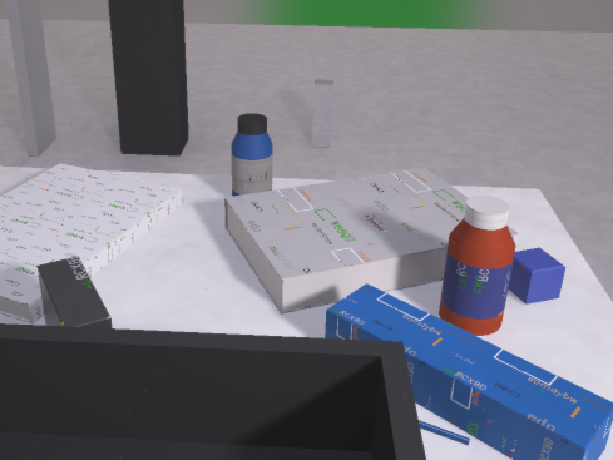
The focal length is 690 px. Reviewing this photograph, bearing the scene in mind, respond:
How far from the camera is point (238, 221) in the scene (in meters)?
0.636

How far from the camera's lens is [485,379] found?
44.6 cm

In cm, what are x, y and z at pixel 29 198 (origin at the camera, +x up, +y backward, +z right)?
(3.1, -67.9, -27.9)

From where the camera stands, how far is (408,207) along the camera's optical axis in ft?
2.155

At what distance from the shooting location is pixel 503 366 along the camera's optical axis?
0.457 m

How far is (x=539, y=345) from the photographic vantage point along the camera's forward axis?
0.539 metres

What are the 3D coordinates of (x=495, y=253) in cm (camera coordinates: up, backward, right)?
(-1.6, -51.2, 13.5)

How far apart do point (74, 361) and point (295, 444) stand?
0.141 m

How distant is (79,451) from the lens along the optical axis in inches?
16.56

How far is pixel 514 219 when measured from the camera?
71.5cm

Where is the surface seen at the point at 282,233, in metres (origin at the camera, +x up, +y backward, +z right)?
(-0.003, -0.603, -0.021)

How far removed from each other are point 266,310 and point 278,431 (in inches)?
5.75

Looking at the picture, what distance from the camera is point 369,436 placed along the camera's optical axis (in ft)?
1.405

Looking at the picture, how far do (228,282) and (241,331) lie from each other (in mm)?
69

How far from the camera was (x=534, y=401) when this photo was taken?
1.413 ft
